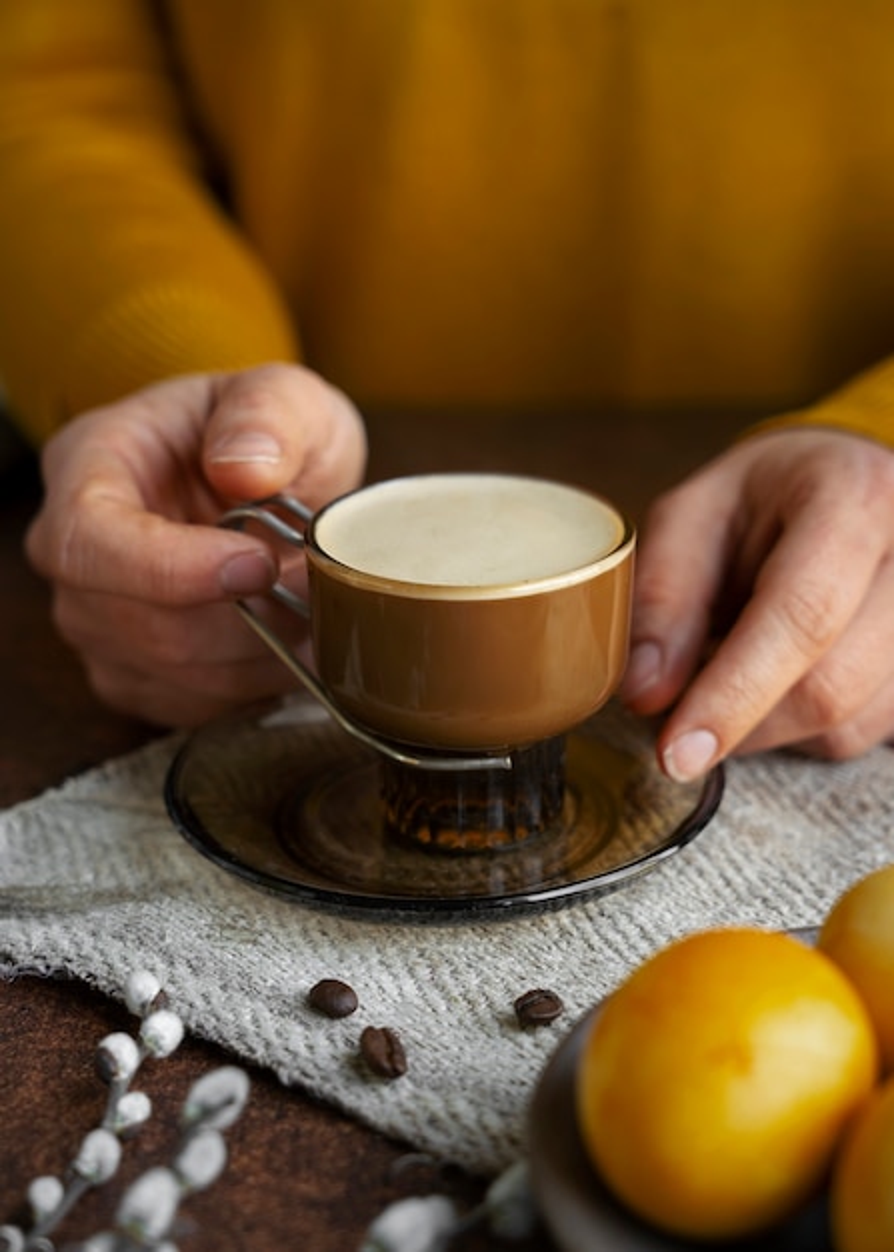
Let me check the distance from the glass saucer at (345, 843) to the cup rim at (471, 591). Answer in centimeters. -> about 8.7 cm
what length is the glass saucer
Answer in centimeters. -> about 13.7 cm
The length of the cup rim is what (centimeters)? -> about 7.8 cm
